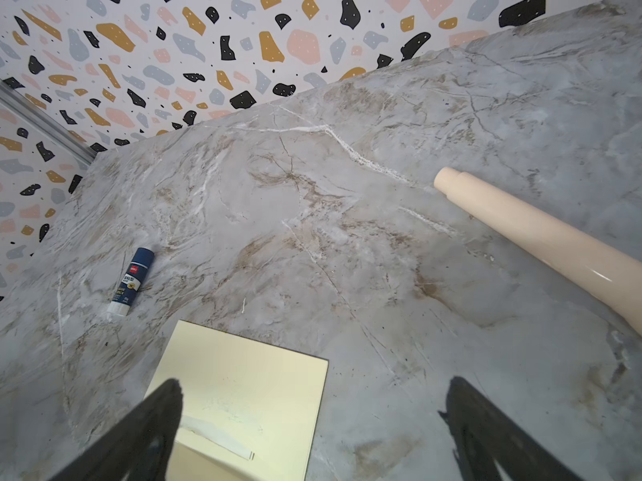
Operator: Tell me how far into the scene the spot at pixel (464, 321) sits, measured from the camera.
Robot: 10 in
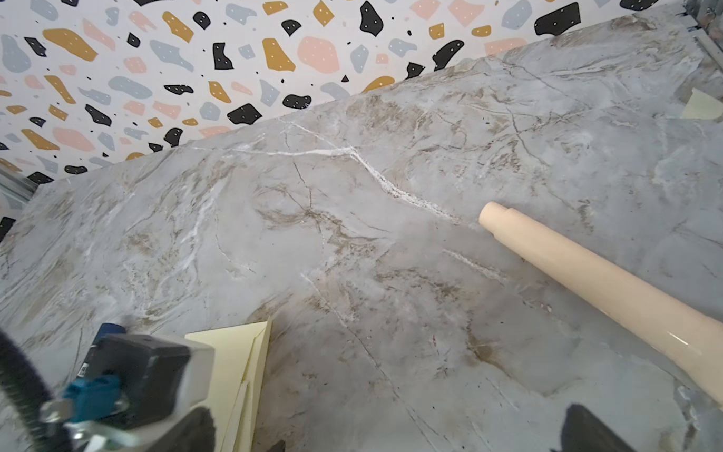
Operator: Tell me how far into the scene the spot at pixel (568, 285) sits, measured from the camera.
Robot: 11 in
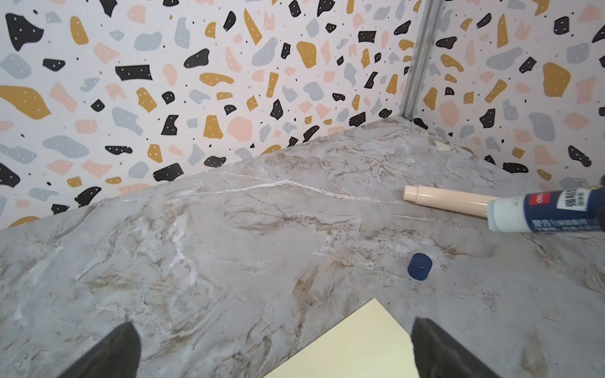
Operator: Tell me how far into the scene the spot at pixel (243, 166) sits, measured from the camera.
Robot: 23 in
